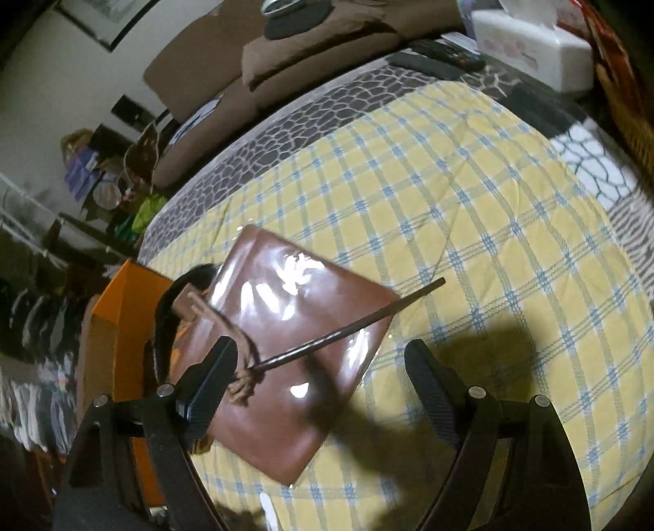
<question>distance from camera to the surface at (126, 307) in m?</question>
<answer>0.22 m</answer>
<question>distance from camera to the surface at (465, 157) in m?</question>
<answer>0.19 m</answer>
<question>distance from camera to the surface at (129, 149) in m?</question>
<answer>0.83 m</answer>
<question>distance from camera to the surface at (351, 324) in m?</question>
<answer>0.17 m</answer>
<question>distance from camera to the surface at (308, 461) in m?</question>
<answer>0.15 m</answer>
